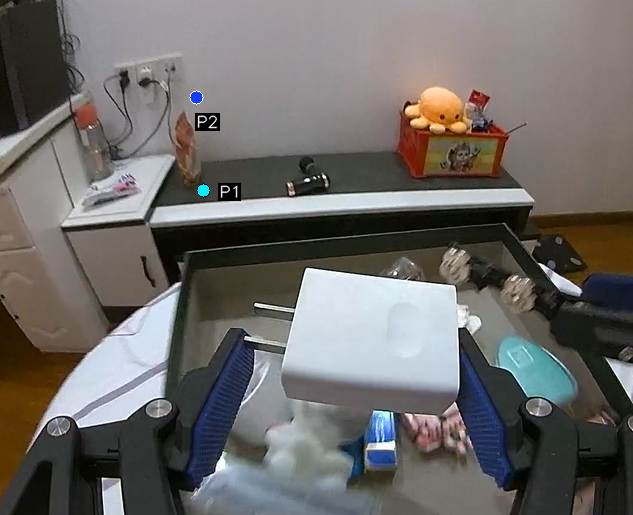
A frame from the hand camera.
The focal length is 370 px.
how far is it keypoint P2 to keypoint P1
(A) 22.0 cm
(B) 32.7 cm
(B) 32.7 cm
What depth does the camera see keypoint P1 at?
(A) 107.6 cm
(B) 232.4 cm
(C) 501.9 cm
(A) 107.6 cm
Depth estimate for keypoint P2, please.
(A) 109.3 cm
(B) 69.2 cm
(A) 109.3 cm
